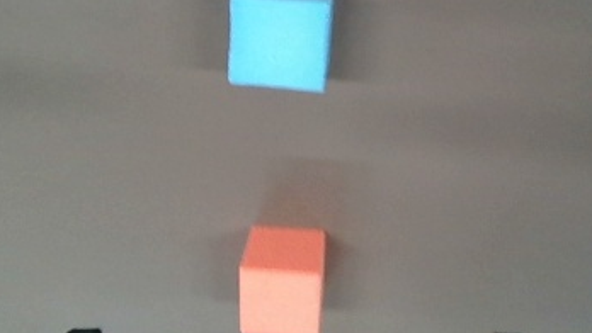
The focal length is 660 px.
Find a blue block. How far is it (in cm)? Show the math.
Pixel: (281, 16)
Opposite edges: (229, 29), (331, 36)
Apparent span = sqrt((331 - 229)^2 + (36 - 29)^2) = 102 px
Actual span: about 6.4 cm
Depth = focal length * actual span / apparent span = 660 * 6.4 / 102 = 41.4 cm
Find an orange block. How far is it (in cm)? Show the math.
Pixel: (281, 276)
Opposite edges: (241, 279), (322, 285)
Apparent span = sqrt((322 - 241)^2 + (285 - 279)^2) = 81 px
Actual span: about 6.1 cm
Depth = focal length * actual span / apparent span = 660 * 6.1 / 81 = 49.7 cm
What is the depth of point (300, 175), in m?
0.522
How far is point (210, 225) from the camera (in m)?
0.543
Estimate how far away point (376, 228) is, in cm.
54.1
